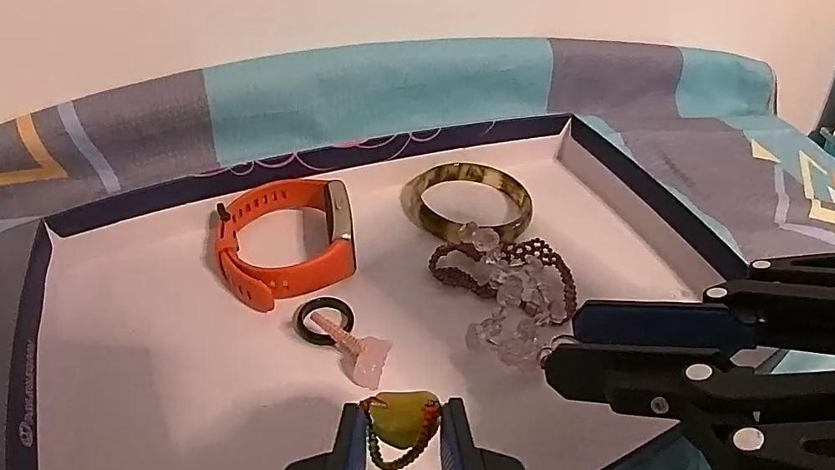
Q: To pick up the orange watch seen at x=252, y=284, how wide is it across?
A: Close to 2.3 inches.
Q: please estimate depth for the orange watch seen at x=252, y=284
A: Close to 7.6 inches.
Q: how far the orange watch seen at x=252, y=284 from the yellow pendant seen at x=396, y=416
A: They're about 3.7 inches apart.
